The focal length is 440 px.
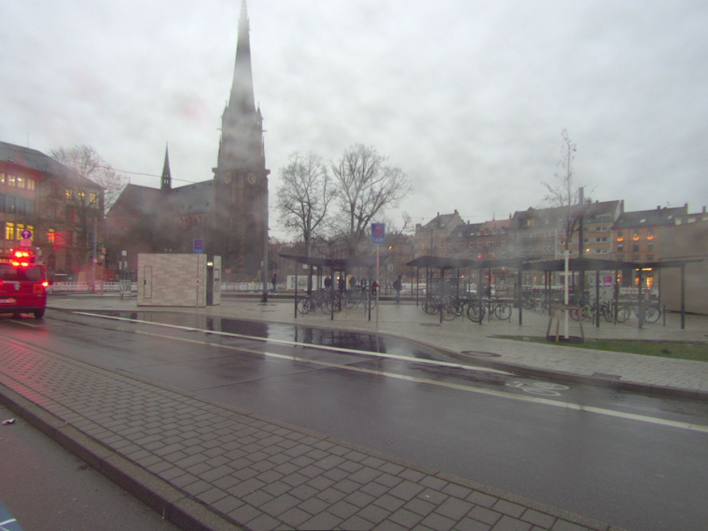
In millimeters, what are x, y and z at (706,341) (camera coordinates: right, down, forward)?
(10728, 2268, 14383)

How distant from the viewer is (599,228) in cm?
1250

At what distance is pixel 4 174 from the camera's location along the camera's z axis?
68.2 meters

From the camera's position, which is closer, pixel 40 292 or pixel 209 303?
pixel 40 292

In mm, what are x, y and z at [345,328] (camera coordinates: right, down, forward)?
(-282, 1959, 13998)

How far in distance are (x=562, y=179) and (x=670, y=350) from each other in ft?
16.6

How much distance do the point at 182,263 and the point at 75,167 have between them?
4940 centimetres

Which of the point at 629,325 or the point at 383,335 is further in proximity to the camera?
the point at 629,325

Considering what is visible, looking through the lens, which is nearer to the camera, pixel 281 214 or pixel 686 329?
pixel 686 329

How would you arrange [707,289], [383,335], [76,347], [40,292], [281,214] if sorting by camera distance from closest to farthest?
[76,347]
[383,335]
[40,292]
[707,289]
[281,214]

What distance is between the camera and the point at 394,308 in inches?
998

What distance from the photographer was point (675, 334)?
15778mm

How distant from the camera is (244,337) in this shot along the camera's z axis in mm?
11938

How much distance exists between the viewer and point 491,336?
1408 cm

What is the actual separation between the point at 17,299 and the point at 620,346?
1893 cm

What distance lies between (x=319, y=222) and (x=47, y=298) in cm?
5222

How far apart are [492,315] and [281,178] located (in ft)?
165

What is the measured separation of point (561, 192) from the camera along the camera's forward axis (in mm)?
12626

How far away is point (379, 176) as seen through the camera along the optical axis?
65.3m

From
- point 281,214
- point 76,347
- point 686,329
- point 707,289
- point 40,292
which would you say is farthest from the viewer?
point 281,214

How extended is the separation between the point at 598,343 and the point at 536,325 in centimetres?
476

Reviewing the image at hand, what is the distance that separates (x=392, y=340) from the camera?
37.5 ft

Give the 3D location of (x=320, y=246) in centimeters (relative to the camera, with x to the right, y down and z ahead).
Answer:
(-574, -307, 7385)
